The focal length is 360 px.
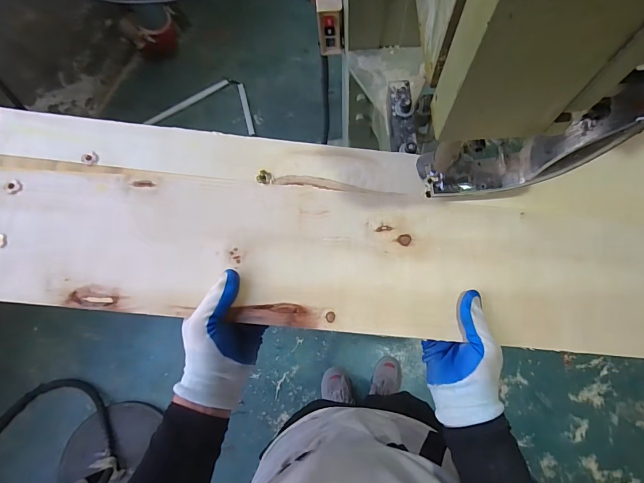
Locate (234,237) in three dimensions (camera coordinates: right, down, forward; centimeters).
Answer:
(-9.8, -0.3, 42.7)

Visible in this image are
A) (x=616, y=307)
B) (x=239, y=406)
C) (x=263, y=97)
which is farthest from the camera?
(x=263, y=97)

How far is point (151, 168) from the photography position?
45.0cm

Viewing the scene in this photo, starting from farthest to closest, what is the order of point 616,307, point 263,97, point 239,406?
point 263,97
point 239,406
point 616,307

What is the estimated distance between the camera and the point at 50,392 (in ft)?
4.664

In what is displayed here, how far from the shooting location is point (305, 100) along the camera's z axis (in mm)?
1674

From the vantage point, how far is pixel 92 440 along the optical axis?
1.349 meters

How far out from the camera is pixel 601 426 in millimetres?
1207

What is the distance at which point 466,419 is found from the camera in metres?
0.370

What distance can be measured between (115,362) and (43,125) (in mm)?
1213

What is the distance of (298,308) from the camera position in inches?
16.12

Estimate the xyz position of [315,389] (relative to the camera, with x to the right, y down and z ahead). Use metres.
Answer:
(-0.018, 0.556, 1.340)

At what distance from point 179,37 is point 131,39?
21.1 cm

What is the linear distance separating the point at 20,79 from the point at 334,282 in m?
1.546

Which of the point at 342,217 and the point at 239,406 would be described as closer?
the point at 342,217

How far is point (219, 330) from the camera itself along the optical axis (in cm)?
38.8

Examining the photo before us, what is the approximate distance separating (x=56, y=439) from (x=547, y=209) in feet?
5.840

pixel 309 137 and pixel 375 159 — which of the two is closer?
pixel 375 159

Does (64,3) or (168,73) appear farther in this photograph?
(168,73)

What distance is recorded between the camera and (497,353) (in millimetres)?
367

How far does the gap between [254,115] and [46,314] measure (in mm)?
1124

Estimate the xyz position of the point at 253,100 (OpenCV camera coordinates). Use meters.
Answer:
(-0.296, -0.629, 1.693)

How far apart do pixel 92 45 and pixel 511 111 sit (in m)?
1.848
